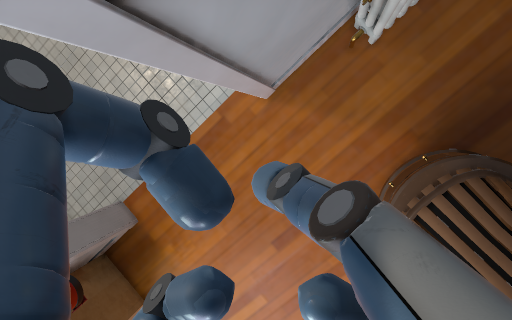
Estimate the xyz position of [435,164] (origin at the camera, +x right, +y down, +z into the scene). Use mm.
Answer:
(662, 17, 1277)

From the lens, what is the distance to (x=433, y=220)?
1209 millimetres

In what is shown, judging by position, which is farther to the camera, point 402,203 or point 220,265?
point 220,265

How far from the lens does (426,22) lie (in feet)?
4.831

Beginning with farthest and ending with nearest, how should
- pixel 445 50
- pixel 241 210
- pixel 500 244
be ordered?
pixel 241 210
pixel 445 50
pixel 500 244

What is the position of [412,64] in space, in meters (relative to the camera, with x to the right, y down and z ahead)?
(0.679, -0.415, 1.503)

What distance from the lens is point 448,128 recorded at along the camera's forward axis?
4.934 feet

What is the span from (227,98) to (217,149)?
0.844 ft

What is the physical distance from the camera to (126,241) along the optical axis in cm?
191.1

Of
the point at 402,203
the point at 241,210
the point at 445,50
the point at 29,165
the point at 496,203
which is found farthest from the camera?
the point at 241,210

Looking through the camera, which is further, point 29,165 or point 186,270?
point 186,270

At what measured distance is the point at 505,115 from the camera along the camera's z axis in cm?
145.2

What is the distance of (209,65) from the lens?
2.550ft

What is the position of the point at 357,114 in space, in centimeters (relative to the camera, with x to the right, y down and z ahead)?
(46.2, -20.7, 157.6)

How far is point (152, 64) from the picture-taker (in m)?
0.587

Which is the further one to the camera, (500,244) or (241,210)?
(241,210)

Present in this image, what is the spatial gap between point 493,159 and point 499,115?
0.341 m

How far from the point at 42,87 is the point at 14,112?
11 mm

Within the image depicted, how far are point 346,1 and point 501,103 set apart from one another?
0.793 m

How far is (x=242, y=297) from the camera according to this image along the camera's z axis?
5.922 ft

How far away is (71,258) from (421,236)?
1588 mm

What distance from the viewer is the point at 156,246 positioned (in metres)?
1.875

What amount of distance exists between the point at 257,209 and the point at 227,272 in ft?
1.250
